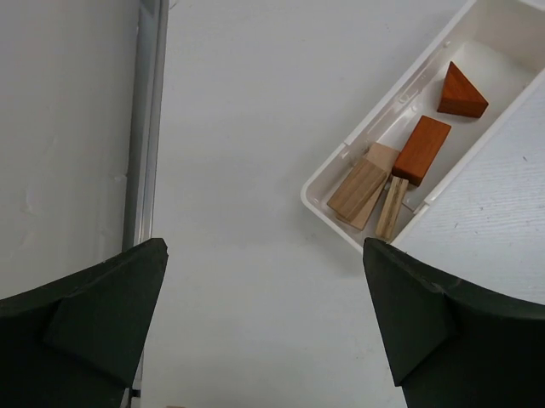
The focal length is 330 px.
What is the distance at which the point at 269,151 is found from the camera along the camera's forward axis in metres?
0.400

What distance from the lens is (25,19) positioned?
0.376m

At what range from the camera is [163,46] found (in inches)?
19.31

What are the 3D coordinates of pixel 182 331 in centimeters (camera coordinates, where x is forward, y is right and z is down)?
(38.0, -10.6, 14.1)

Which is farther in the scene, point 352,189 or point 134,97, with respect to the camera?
point 134,97

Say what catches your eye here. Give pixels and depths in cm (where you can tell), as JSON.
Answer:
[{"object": "metal rail", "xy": [146, 127], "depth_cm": 46.7}, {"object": "thin tan stick", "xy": [392, 208], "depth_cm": 32.0}, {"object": "long white tray", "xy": [334, 219]}, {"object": "orange-red rectangular block", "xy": [423, 150], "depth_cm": 31.9}]

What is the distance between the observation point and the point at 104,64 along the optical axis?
494 mm

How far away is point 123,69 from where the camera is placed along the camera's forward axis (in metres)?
0.535

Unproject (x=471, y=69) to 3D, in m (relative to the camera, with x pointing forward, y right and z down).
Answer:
(0.354, 0.211, -0.150)

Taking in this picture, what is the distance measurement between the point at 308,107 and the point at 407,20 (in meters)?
0.152

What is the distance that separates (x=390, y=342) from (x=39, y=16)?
1.663 feet

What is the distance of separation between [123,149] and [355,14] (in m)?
0.382

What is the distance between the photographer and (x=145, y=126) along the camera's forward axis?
0.467m

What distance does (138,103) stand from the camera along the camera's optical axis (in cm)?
50.2

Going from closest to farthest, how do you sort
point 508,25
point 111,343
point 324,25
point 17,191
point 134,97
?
point 111,343
point 508,25
point 17,191
point 324,25
point 134,97

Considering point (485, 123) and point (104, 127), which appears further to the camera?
point (104, 127)

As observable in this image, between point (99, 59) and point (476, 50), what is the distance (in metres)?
0.494

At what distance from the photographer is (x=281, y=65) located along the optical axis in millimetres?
422
